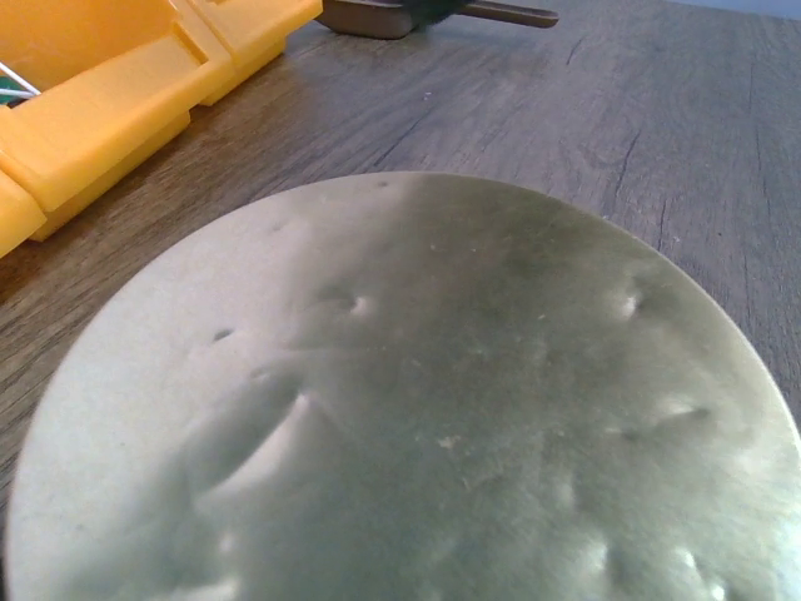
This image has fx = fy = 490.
find the forward offset of the brown scoop from the fingertips along the gripper's axis
(in centimetres) Just the number.
=> 31.8
Find the offset of the round gold lid from the fingertip point, expressed in the gripper frame. (in centimetres)
=> left 0.1, up 4.0 and back 2.6
What planar move lines the claw up with the brown scoop, no forward motion? (in centimetres)
=> left 1.7 and up 10.9
